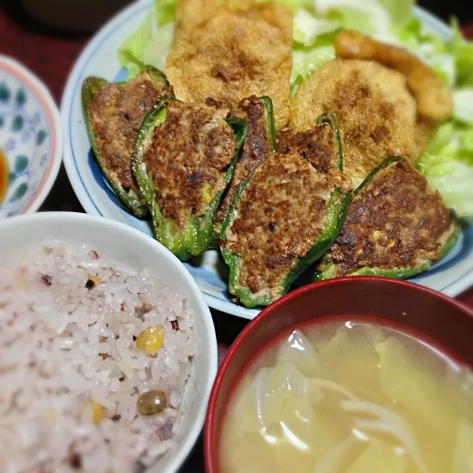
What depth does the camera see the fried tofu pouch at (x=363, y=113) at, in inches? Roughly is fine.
13 inches
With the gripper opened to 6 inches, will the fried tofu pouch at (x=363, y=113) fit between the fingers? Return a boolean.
True
